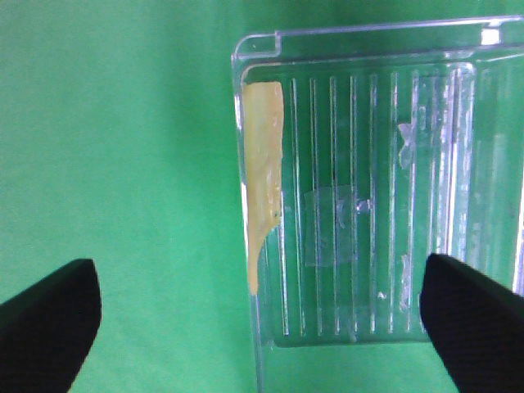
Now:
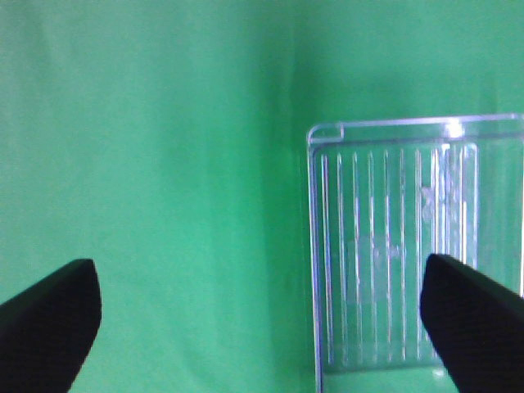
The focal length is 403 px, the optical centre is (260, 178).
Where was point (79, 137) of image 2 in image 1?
out of view
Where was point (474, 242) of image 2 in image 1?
[465, 194]
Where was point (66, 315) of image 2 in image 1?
on the gripper
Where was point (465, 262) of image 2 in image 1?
[452, 217]
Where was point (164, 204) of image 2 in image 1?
[72, 147]
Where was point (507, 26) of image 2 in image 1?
out of view
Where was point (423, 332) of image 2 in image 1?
[397, 300]
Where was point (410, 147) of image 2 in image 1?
[385, 70]
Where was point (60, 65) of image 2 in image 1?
out of view
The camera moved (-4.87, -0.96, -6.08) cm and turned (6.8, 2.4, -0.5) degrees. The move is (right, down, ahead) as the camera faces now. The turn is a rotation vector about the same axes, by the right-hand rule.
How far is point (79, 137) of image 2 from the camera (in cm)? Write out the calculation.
Match in image 1: out of view, so can't triangulate
Depth by eye ≈ 28.1 cm
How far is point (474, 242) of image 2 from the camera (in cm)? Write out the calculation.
Match in image 1: (465, 194)
Lens distortion: small
With the camera's turn undone = (465, 194) rotated by (-6.8, -2.4, 0.5) degrees = (446, 243)
Parallax in x = 446 - 474 = -28 px
Pixels from centre = 446 - 260 = 186 px
Depth = (focal length · move right - pixels from centre · move ahead) / parallax = (403 · (-4.87) - 186 · (-6.08)) / (-28) = (-1962.61 - (-1130.88)) / (-28) = -831.73 / (-28) = 29.7 cm
